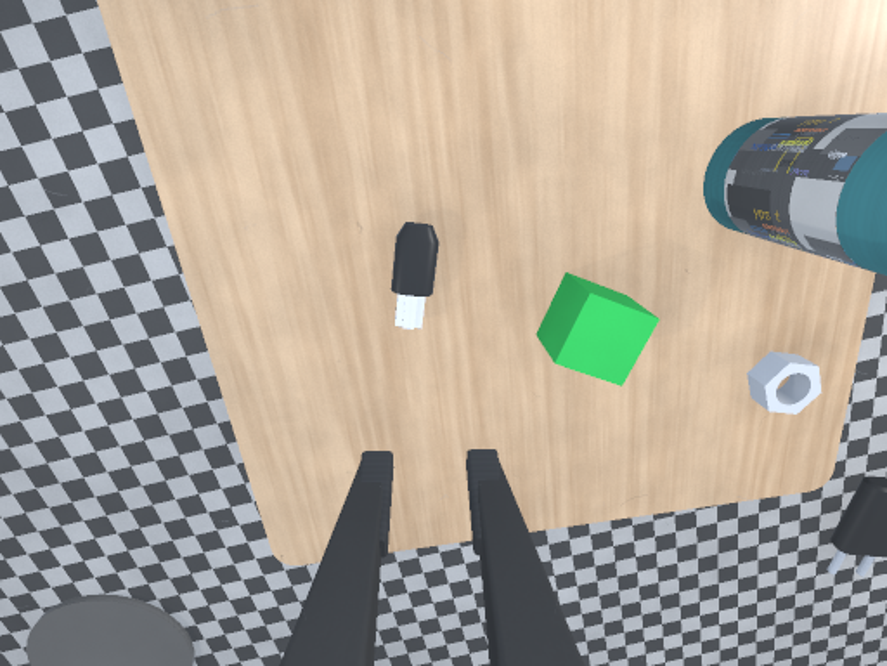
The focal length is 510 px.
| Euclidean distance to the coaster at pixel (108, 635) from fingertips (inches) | 11 |
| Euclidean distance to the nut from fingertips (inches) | 8 |
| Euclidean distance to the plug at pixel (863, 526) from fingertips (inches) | 11 |
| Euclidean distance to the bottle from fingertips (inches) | 6 |
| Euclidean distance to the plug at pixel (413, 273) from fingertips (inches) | 4 |
